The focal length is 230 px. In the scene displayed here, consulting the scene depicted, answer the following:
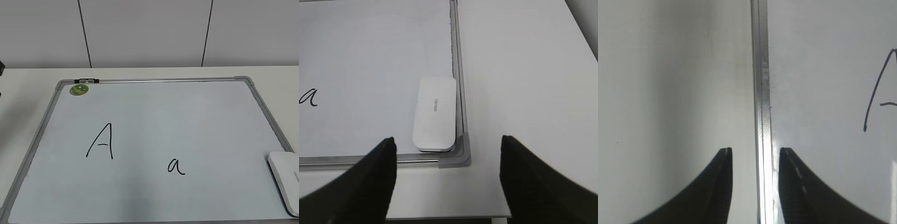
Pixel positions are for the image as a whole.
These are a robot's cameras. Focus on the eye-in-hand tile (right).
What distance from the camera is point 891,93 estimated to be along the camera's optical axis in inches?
11.57

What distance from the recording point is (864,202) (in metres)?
0.300

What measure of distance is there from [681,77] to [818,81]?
0.171m

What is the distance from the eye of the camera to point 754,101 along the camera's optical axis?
0.953 ft

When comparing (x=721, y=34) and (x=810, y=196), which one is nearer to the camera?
(x=810, y=196)

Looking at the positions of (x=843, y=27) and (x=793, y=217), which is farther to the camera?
(x=843, y=27)

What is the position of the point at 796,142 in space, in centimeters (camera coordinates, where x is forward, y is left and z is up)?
(29.1, -6.2, -4.8)

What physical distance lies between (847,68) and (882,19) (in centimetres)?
7.5

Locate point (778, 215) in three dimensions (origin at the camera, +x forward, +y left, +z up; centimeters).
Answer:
(29.5, -4.0, -14.2)

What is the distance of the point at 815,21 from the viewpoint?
0.286 metres

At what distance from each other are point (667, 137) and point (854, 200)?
0.824ft

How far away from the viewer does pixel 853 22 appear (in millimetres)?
288

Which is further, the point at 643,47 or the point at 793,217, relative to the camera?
the point at 643,47

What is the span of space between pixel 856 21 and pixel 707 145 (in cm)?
24.2

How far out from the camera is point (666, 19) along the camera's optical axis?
0.923ft

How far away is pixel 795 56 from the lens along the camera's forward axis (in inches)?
11.26

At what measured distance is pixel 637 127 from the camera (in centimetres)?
28.5

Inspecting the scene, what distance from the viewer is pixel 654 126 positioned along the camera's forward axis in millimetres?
286

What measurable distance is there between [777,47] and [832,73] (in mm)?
76

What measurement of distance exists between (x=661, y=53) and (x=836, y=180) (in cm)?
27.1

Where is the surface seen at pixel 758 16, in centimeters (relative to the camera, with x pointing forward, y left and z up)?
(28.3, -1.3, 10.7)
